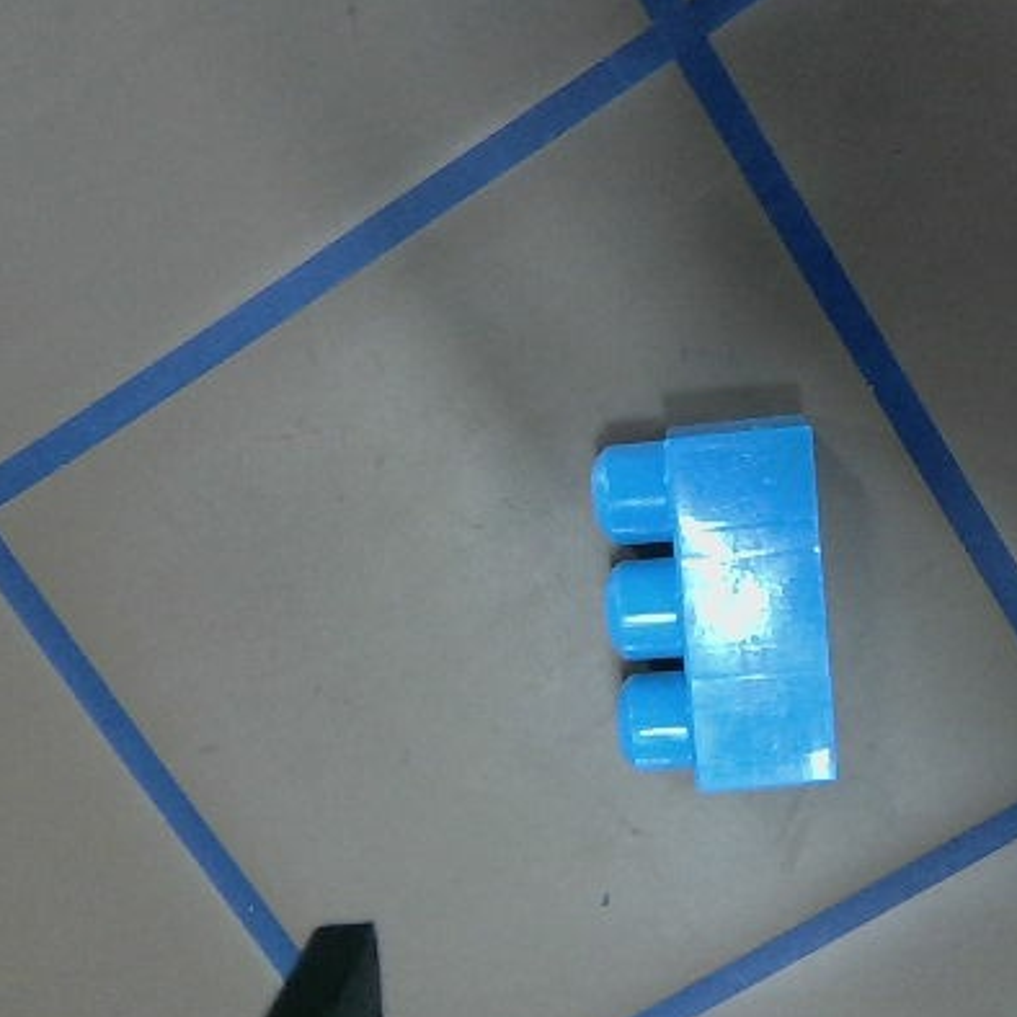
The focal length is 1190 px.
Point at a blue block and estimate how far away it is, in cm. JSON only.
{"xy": [724, 491], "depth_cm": 27.4}
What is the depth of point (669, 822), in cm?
31.3
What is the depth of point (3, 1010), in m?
0.326
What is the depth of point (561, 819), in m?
0.313
